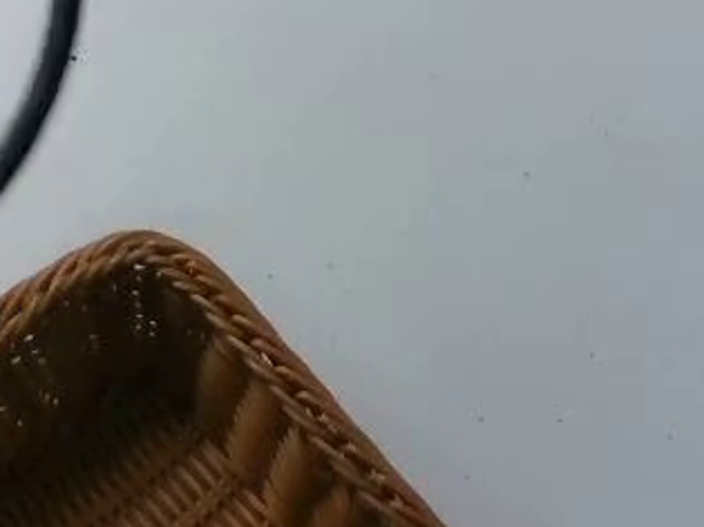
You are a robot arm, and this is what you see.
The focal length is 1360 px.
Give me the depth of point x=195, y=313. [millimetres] Approx. 453 millimetres.
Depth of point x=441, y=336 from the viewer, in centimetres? Approx. 53.4 centimetres.
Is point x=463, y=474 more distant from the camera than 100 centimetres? No.
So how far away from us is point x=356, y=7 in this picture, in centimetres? Approx. 58.6 centimetres.
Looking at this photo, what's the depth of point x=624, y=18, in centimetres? Approx. 59.7 centimetres.
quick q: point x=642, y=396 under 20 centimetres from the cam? No.
